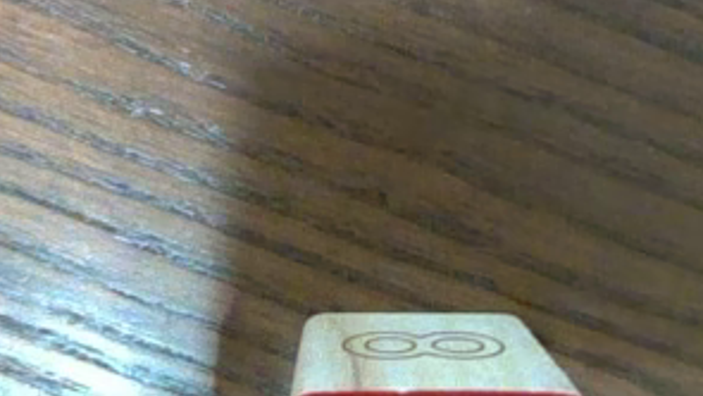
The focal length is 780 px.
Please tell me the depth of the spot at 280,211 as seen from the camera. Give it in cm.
approximately 10.5 cm
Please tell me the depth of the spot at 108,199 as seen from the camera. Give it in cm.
approximately 10.5 cm
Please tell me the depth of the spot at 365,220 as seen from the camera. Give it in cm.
approximately 10.6 cm
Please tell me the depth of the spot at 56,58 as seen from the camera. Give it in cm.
approximately 10.2 cm
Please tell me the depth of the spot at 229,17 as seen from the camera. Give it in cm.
approximately 10.2 cm
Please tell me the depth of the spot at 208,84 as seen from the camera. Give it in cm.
approximately 10.3 cm
